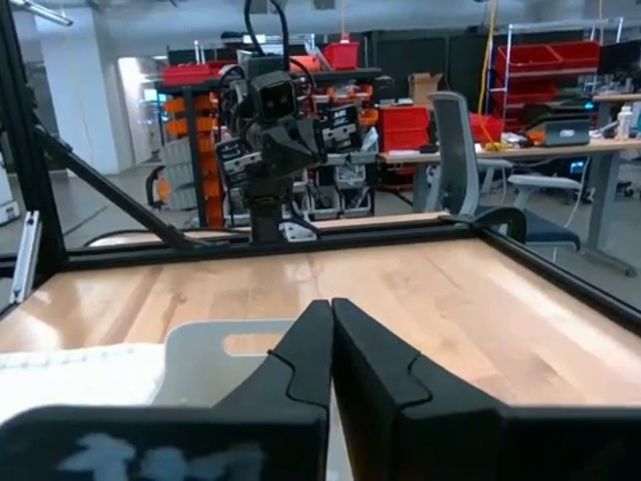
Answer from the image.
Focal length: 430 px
In this picture, how far from the camera is pixel <183, 190>? Use a full sentence. -> The camera sees pixel <183, 190> at a depth of 2.44 m.
Checking: how far is pixel <321, 60> from my camera right now? Use a full sentence. -> Measured from the camera, pixel <321, 60> is 2.14 m away.
Which has the larger distance to the camera, pixel <140, 84> or pixel <410, 337>? Use a full sentence. -> Of pixel <140, 84> and pixel <410, 337>, the more remote from the camera is pixel <140, 84>.
Give me the depth of pixel <100, 56>. Use a full sentence. -> Pixel <100, 56> has a depth from the camera of 4.40 m.
